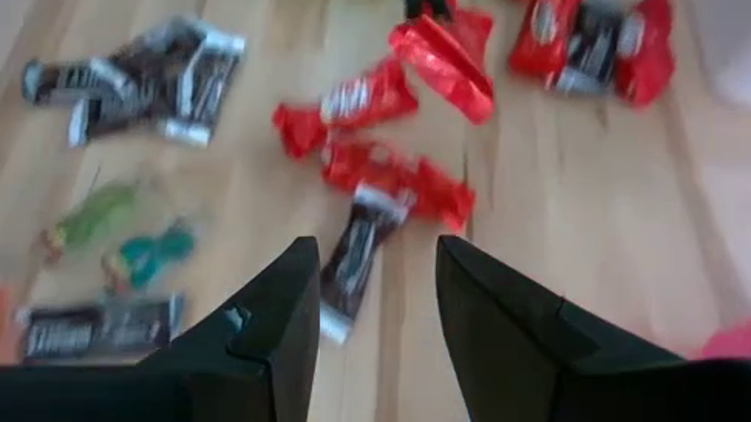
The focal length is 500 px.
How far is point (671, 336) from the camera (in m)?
0.237
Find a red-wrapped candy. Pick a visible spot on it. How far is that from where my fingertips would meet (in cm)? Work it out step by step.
Where the fingertips would meet: pixel (389, 261), depth ~ 10.9 cm
Red-wrapped candy: pixel (373, 98), depth ~ 28.9 cm
Forward = object depth - fingertip depth = 28.9 - 10.9 = 18.0 cm
Right of the fingertips ~ 0.8 cm
Down from the fingertips ~ -6.3 cm
Straight-line distance = sqrt(forward**2 + right**2 + down**2) = sqrt(18.0**2 + 0.8**2 + (-6.3)**2) = 19.1 cm
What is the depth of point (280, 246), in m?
0.264
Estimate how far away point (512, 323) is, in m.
0.071
